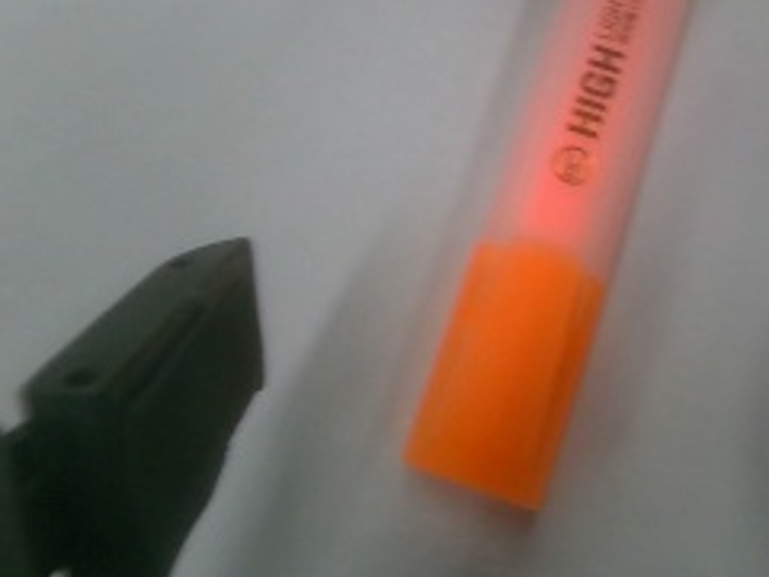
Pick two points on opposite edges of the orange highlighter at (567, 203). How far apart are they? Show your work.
Real size ≈ 2.4 cm
Opposite edges: (504, 184), (627, 221)
Size in the image = √((627 − 504)² + (221 − 184)²) = 128 px
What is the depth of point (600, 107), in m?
0.130
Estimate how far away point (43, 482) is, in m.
0.060
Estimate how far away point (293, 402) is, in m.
0.125
